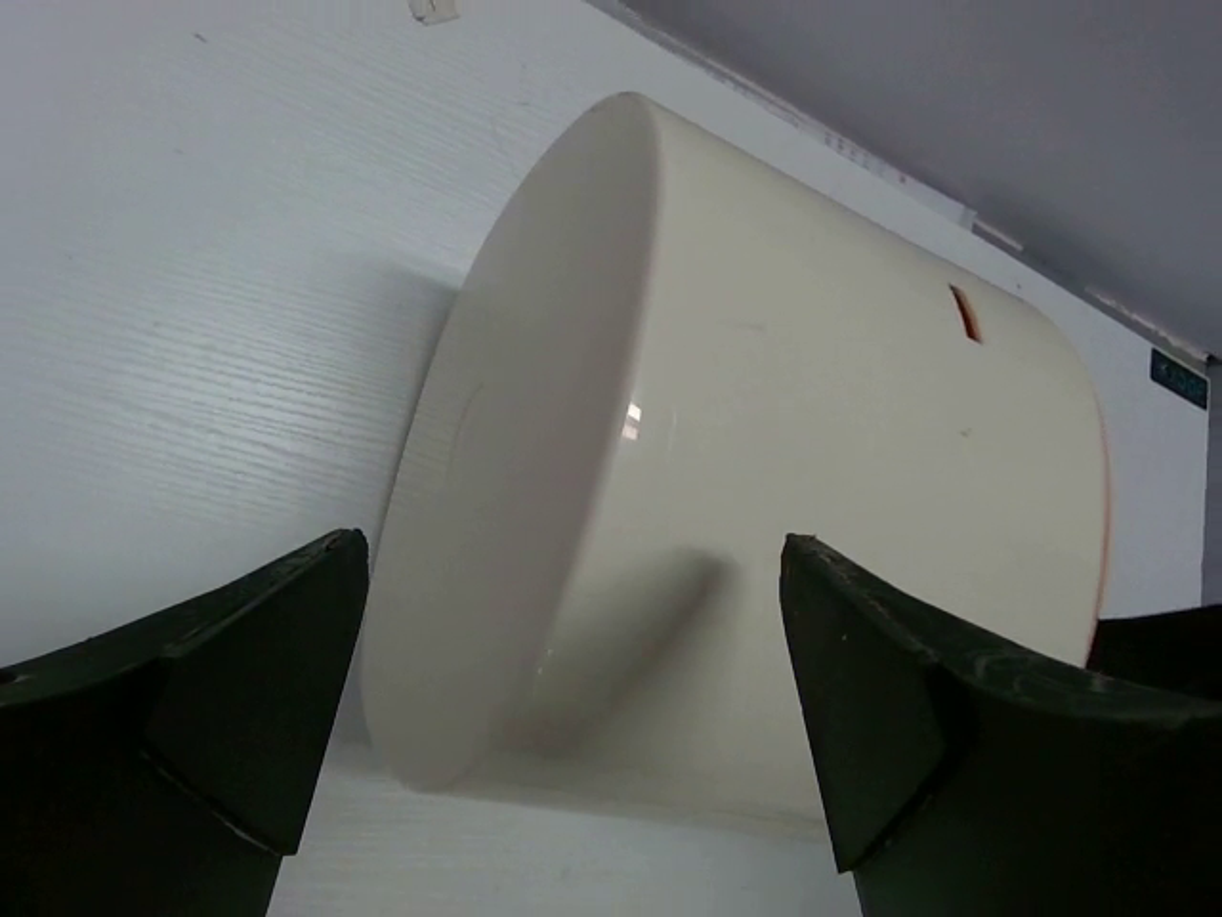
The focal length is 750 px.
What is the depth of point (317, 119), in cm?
37.3
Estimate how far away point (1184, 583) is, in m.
0.71
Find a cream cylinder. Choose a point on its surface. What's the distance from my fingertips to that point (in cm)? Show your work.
Where the fingertips would meet: pixel (569, 550), depth ≈ 14.9 cm
Cream cylinder: pixel (694, 363), depth ≈ 16.6 cm
Ahead = object depth − fingertip depth = 16.6 − 14.9 = 1.7 cm
Right of the fingertips ≈ 2.7 cm
Down from the fingertips ≈ -3.9 cm
Straight-line distance = √(ahead² + right² + down²) = √(1.7² + 2.7² + (-3.9)²) = 5.0 cm
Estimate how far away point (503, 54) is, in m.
0.42
